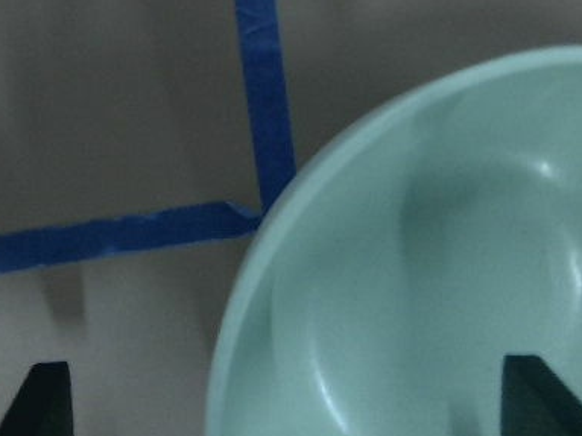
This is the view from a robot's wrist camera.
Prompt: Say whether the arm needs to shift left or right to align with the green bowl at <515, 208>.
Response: Right.

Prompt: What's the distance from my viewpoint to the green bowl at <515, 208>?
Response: 6.9 inches.

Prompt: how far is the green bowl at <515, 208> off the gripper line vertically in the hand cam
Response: Up by 1.3 inches.

